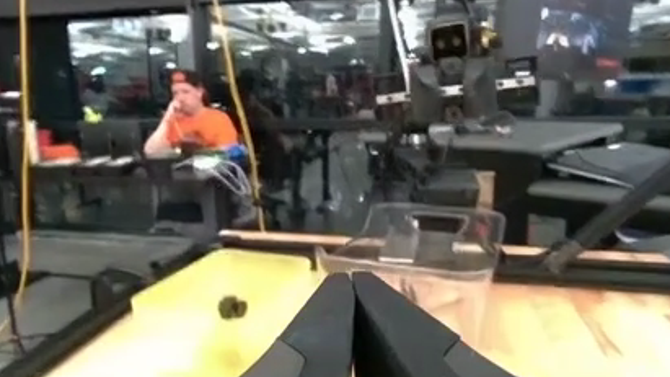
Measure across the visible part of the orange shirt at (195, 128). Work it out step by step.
True size ≈ 37.1 cm
Edge pixels: (167, 128), (233, 128)
Apparent size = 233 − 167 = 66 px
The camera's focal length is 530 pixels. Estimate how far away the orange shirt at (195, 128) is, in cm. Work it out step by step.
Distance = focal length × true size ÷ apparent size = 530 × 37.1 ÷ 66 = 297.9 cm
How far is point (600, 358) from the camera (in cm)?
51.3
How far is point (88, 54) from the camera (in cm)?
374.4
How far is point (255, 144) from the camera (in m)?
3.718
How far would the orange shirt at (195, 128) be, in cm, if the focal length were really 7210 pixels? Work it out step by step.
Distance = focal length × true size ÷ apparent size = 7210 × 37.1 ÷ 66 = 4052.9 cm
